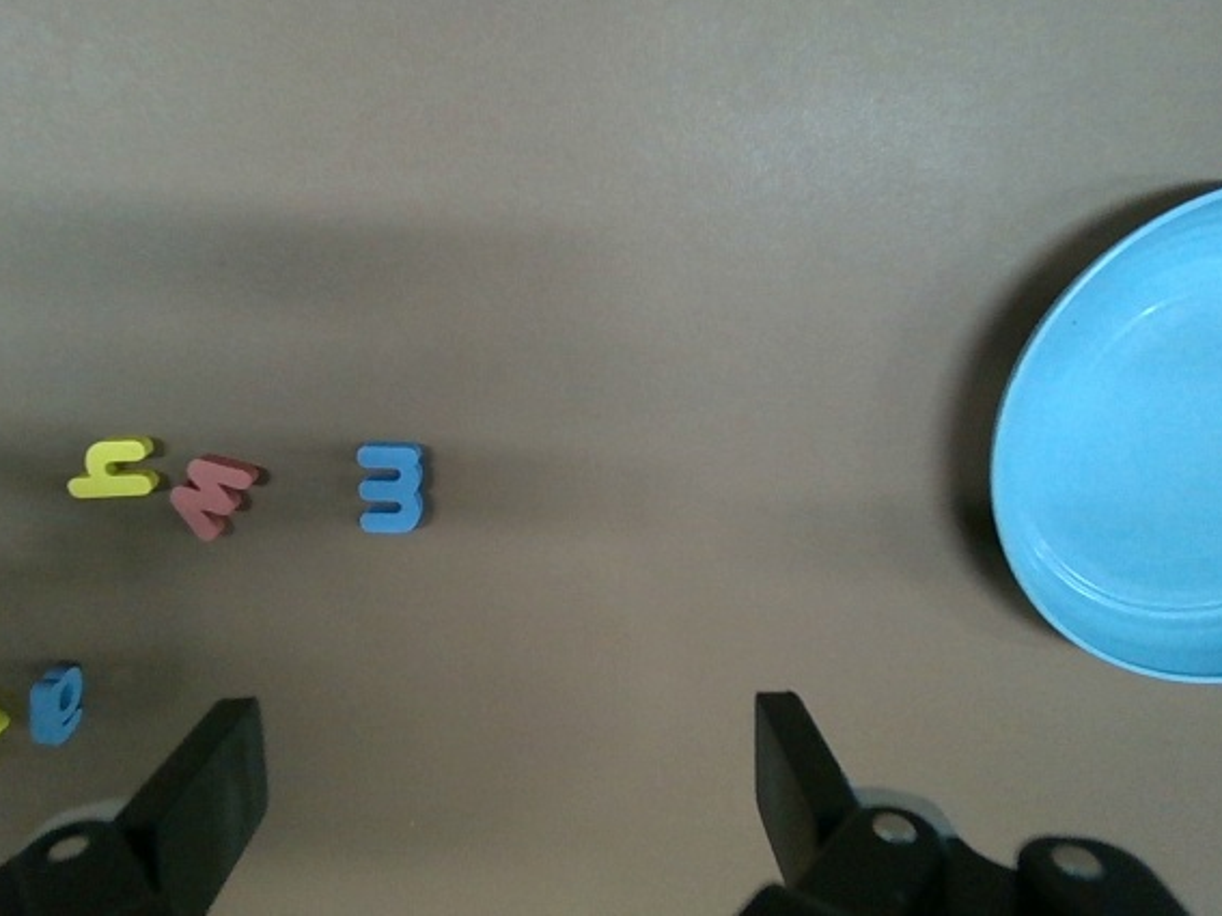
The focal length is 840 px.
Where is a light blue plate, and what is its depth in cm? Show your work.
Position in the image: (1126, 419)
Edge pixels: (1121, 242), (1121, 664)
Span in pixels = 664 - 242 = 422 px
Physical span: about 16.7 cm
Distance from the camera = focal length * physical span / span in pixels = 840 * 16.7 / 422 = 33.2 cm
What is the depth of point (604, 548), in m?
0.34
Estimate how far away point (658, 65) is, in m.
0.30
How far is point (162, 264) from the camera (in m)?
0.32
